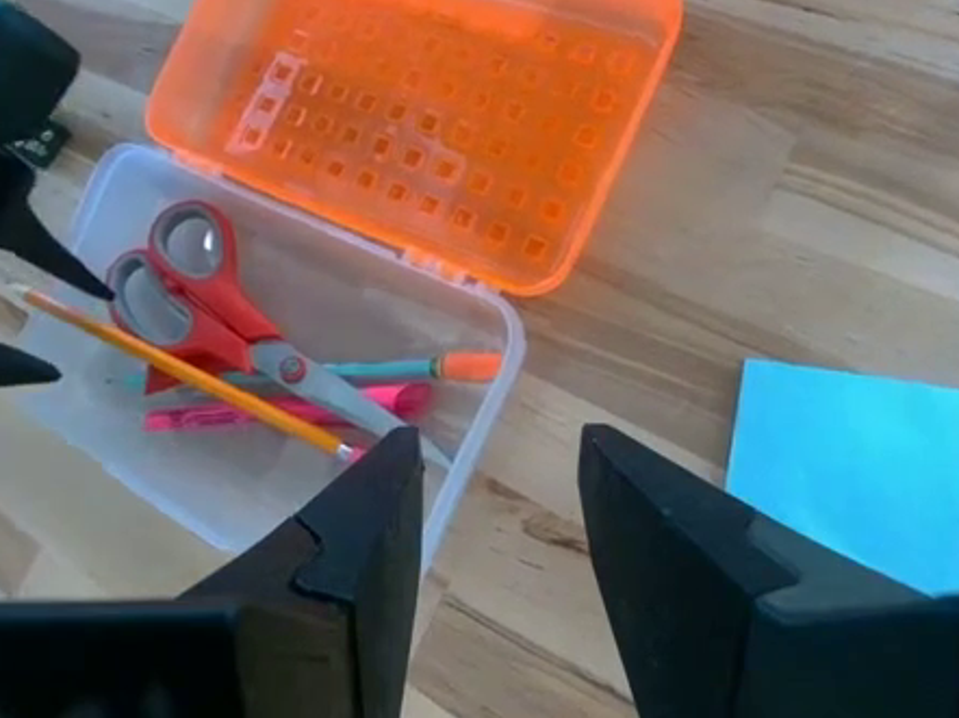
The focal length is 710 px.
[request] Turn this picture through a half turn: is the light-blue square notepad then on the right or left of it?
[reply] left
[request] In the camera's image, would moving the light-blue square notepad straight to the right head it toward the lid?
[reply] no
